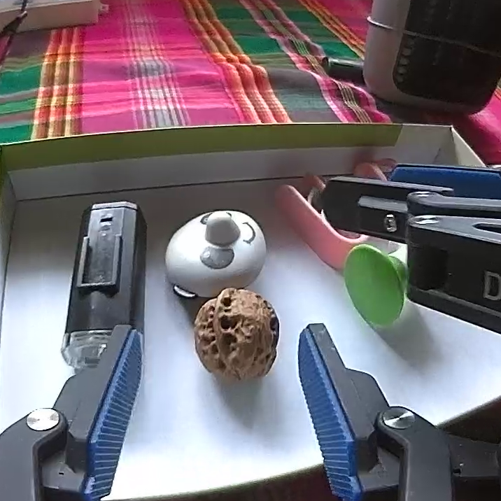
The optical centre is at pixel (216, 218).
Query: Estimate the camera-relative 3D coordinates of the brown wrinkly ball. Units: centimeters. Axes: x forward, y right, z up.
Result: (13.5, 0.6, -3.2)
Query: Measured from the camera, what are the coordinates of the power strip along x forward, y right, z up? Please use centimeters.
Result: (32.9, -13.6, 19.6)
